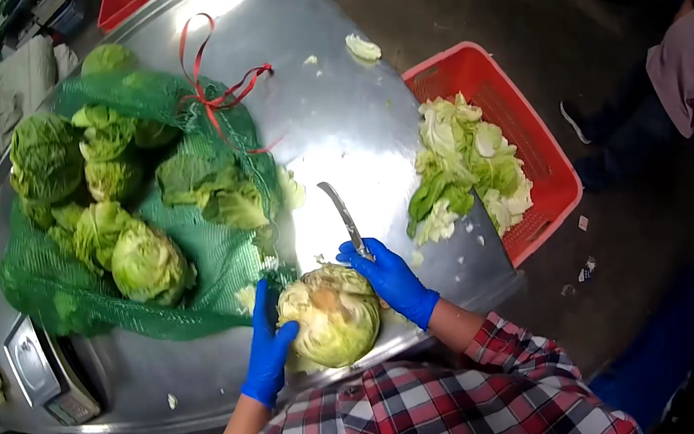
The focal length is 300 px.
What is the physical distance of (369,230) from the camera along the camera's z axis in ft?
1.65

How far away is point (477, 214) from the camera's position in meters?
0.49

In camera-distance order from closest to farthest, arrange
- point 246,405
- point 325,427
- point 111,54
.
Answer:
point 325,427
point 246,405
point 111,54

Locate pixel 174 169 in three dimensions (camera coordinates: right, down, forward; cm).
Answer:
(-32.8, -8.9, 50.3)

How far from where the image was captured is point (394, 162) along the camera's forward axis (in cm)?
51.6

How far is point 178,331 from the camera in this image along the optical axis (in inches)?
16.21

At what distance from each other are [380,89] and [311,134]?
0.526 ft

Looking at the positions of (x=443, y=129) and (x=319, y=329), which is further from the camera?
(x=443, y=129)

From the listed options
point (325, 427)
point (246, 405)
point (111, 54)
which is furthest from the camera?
point (111, 54)

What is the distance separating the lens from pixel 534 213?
2.790 feet

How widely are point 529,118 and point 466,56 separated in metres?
0.26

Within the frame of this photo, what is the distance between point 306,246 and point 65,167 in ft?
1.54

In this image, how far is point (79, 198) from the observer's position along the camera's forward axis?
1.415 feet

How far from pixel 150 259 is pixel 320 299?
0.28 metres

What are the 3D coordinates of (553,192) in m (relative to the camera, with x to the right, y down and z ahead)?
(0.641, -0.066, 0.768)

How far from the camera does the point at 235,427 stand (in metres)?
0.31

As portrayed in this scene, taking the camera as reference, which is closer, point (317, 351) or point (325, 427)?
point (325, 427)

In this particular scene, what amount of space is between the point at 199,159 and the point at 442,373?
51.6 cm

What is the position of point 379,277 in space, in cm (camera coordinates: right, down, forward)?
(4.1, 7.6, 37.8)

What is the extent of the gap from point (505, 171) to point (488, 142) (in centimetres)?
10.9

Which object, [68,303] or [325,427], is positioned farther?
[68,303]

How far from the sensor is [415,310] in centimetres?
35.7

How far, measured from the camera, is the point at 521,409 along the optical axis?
0.559 feet
